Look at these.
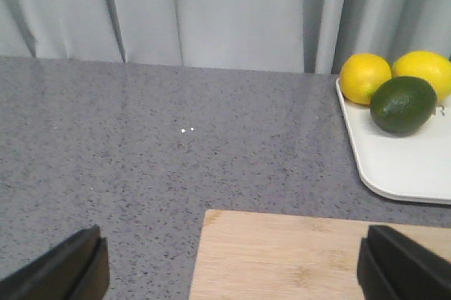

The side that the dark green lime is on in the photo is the right.
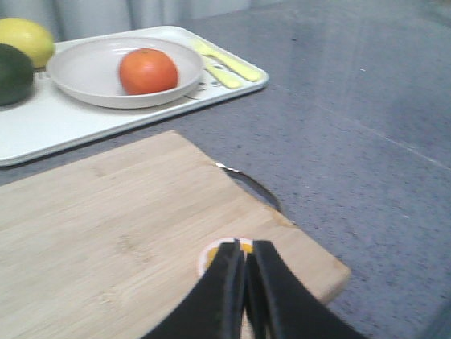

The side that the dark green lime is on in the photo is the left.
